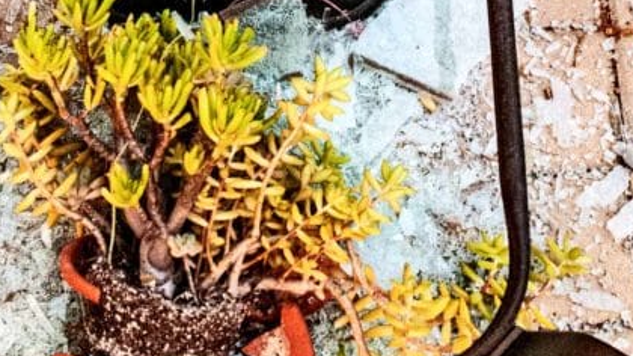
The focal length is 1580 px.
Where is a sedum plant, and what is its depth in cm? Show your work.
Location: (222, 174)
Edges: (14, 65), (538, 323)
Apparent size = sqrt((538 - 14)**2 + (323 - 65)**2) = 584 px
Actual size ~ 41.0 cm
Depth = focal length * actual size / apparent size = 1580 * 41.0 / 584 = 110.9 cm
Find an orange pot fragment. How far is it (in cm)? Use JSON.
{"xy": [288, 355], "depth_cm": 119.4}
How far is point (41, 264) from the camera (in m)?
1.289
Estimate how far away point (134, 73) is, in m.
1.032
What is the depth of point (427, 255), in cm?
128.4
